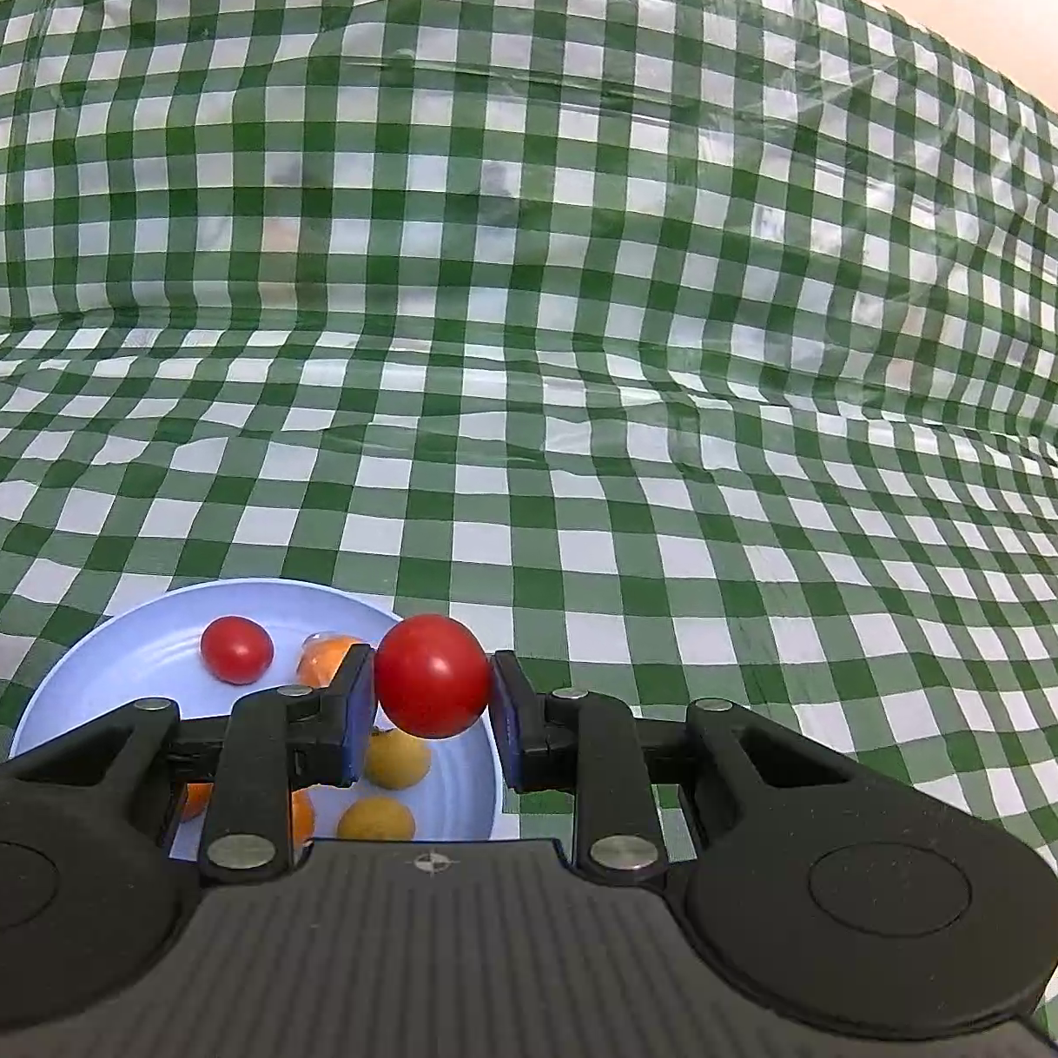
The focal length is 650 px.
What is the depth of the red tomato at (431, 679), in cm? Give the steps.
True size: about 2.7 cm
Edges: (431, 615), (431, 738)
Apparent size = 738 - 615 = 123 px
Depth = focal length * true size / apparent size = 650 * 2.7 / 123 = 14.3 cm
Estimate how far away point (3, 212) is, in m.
0.481
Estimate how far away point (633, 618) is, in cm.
33.5
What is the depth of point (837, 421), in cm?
48.6
